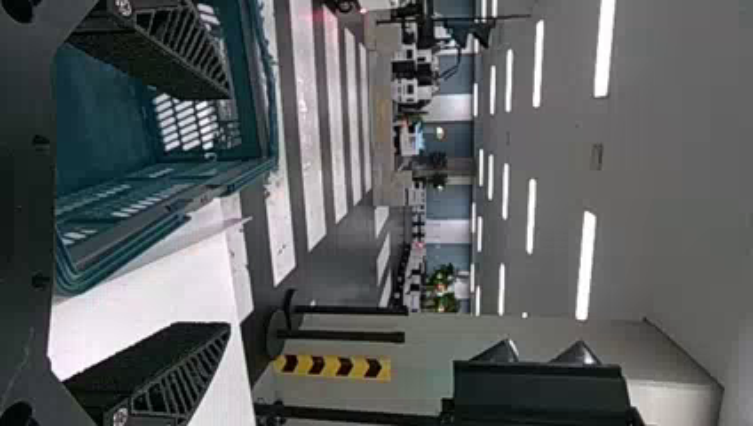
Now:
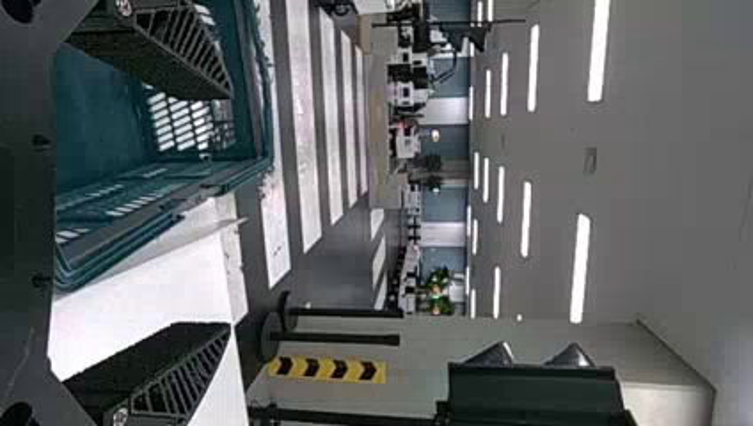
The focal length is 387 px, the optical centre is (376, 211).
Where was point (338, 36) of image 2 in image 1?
[342, 33]
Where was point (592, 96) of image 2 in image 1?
[598, 92]
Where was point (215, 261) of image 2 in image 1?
[220, 261]
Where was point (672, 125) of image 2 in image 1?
[679, 120]
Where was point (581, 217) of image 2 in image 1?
[587, 214]
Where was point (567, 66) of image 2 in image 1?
[572, 62]
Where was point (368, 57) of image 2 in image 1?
[372, 54]
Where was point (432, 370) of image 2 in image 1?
[437, 367]
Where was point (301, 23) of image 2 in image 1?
[304, 21]
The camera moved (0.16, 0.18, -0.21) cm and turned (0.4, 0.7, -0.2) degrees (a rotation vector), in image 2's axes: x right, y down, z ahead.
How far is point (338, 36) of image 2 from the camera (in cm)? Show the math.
In image 1: (342, 33)
Lens distortion: small
Without the rotation = (342, 33) rotated by (-0.4, -0.7, 0.2) degrees = (338, 36)
Parallax in x = 338 - 338 = 0 px, too small to triangulate
Estimated depth ≈ 452.0 cm
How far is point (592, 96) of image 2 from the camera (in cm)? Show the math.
In image 1: (598, 92)
Lens distortion: small
Without the rotation = (598, 92) rotated by (-0.4, -0.7, 0.2) degrees = (592, 97)
Parallax in y = 97 - 96 = 1 px, too small to triangulate
Estimated depth ≈ 369.8 cm
